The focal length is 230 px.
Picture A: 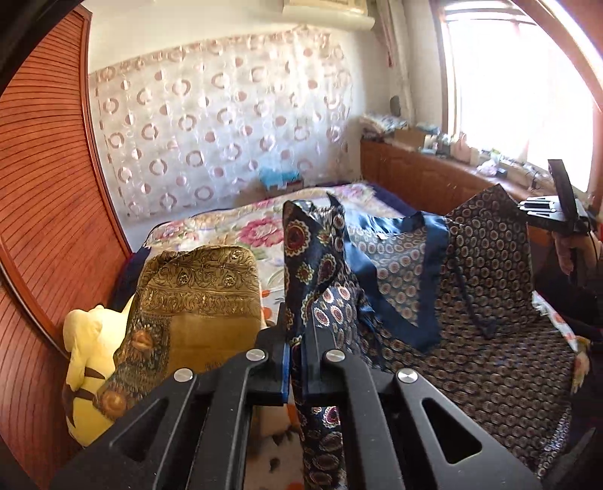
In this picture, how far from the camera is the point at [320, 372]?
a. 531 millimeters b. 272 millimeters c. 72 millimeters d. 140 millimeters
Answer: c. 72 millimeters
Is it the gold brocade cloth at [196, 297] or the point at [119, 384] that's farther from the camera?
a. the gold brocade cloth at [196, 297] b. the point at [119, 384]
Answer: a. the gold brocade cloth at [196, 297]
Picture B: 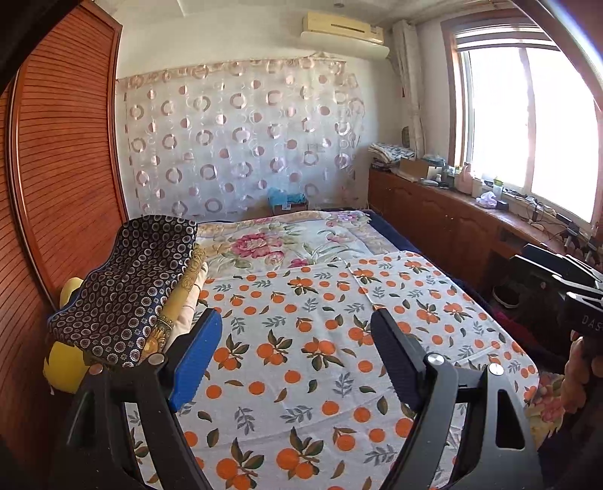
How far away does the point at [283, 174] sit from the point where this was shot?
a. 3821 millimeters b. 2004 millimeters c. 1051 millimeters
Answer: b. 2004 millimeters
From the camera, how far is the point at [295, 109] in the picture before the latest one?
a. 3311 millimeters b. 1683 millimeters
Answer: b. 1683 millimeters
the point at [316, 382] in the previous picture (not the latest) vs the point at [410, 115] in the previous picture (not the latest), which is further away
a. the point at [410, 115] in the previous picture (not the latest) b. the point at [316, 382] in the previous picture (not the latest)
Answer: a. the point at [410, 115] in the previous picture (not the latest)
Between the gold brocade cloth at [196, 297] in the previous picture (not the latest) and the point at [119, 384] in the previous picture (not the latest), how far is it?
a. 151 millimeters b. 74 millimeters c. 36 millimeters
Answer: a. 151 millimeters
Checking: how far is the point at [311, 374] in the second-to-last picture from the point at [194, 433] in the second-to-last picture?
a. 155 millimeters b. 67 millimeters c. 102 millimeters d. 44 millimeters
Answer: d. 44 millimeters
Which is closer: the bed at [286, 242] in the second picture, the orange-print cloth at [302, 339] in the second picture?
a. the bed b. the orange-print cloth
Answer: b. the orange-print cloth
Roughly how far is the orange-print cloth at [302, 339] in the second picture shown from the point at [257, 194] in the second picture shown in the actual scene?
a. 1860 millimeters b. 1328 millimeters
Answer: a. 1860 millimeters
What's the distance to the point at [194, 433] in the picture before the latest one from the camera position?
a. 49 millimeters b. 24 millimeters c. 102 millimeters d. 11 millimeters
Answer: a. 49 millimeters
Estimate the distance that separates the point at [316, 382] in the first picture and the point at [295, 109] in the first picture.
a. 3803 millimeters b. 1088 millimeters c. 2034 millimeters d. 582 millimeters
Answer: c. 2034 millimeters
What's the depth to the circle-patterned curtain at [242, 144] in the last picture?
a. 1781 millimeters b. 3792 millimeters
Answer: a. 1781 millimeters
